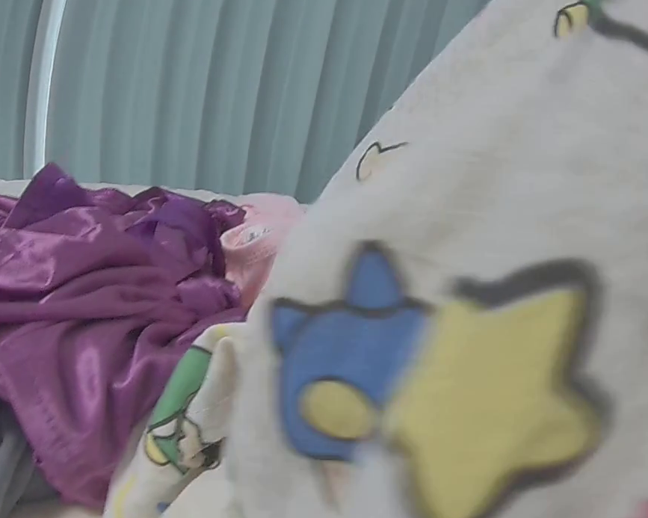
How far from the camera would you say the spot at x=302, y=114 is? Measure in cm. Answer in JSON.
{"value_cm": 155.1}
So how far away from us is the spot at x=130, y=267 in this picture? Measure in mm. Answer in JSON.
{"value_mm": 155}
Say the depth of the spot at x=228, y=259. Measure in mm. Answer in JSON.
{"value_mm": 235}
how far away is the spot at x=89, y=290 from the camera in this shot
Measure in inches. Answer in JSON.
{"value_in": 5.2}
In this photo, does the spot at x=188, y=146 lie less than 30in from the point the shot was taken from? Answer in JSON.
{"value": false}
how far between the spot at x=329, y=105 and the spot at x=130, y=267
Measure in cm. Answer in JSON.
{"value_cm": 153.4}
